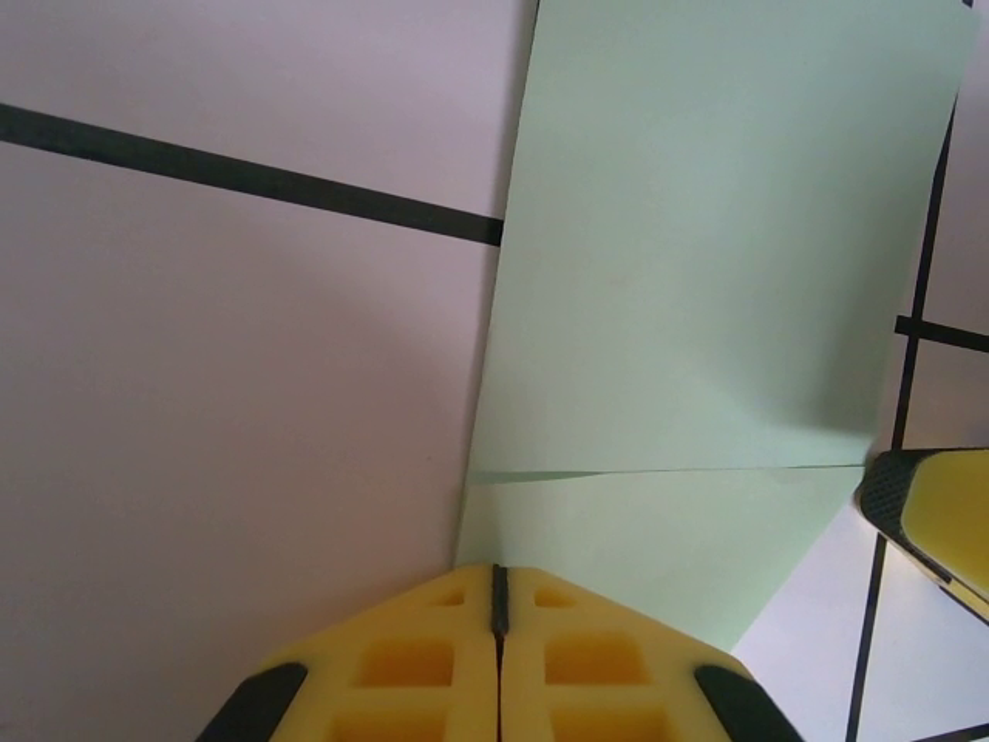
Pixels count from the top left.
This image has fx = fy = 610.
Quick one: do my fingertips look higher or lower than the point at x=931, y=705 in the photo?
higher
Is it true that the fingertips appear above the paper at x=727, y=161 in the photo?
no
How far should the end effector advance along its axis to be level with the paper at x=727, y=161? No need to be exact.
0.05 m
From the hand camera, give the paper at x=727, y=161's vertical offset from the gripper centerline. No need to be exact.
0.06 m up
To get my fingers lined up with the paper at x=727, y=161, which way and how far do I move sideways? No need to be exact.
0.04 m to the right
